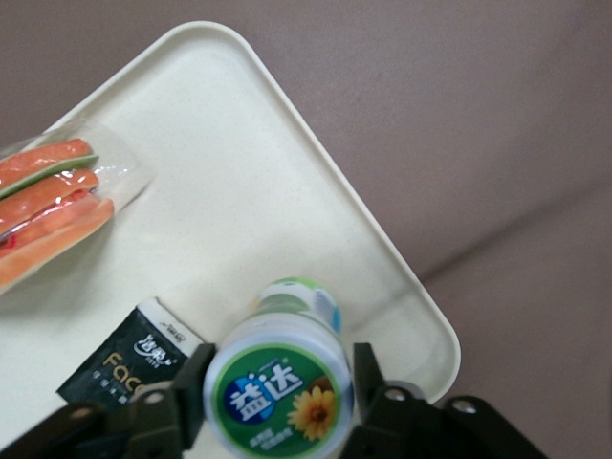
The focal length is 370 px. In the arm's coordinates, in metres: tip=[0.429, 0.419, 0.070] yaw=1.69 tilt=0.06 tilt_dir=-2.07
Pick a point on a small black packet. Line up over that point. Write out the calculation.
Small black packet: at (147, 349)
Where the gripper would land: (287, 356)
Gap right in the image ≈ -0.085 m
Gap up in the image ≈ -0.016 m
Image right, in the arm's axes = (cos(yaw), sin(yaw)) = (cos(1.69), sin(1.69)) = (-0.119, 0.993)
Image up, in the arm's axes = (-sin(yaw), cos(yaw)) = (-0.993, -0.119)
Move = gap right * image right + gap up * image up = -0.085 * (-0.119, 0.993) + (-0.016) * (-0.993, -0.119) = (0.026, -0.083) m
New position = tip + move = (0.429, 0.419) + (0.026, -0.083) = (0.455, 0.336) m
Distance to move = sqrt(0.026^2 + (-0.083)^2) = 0.087 m
Already lined up (within 0.02 m)? 0.087 >= 0.02, so no
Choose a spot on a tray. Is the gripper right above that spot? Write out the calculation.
Tray: at (247, 206)
Where the gripper would land: (287, 356)
Gap right in the image ≈ -0.031 m
Gap up in the image ≈ 0.062 m
Image right, in the arm's axes = (cos(yaw), sin(yaw)) = (cos(1.69), sin(1.69)) = (-0.119, 0.993)
Image up, in the arm's axes = (-sin(yaw), cos(yaw)) = (-0.993, -0.119)
Move = gap right * image right + gap up * image up = -0.031 * (-0.119, 0.993) + 0.062 * (-0.993, -0.119) = (-0.058, -0.038) m
New position = tip + move = (0.429, 0.419) + (-0.058, -0.038) = (0.371, 0.381) m
Distance to move = sqrt((-0.058)^2 + (-0.038)^2) = 0.069 m
Lined up (within 0.02 m)? 0.069 >= 0.02, so no
